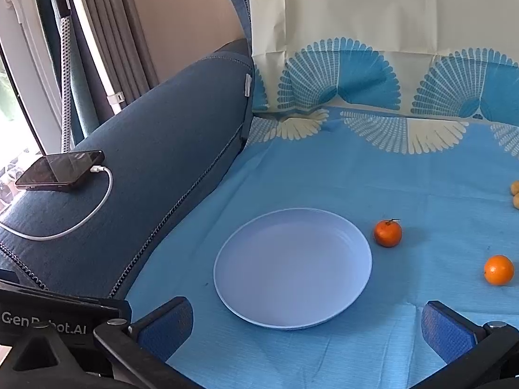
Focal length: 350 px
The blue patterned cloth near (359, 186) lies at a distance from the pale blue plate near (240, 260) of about 22.8 cm.
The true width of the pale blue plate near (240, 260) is 19.6 cm.
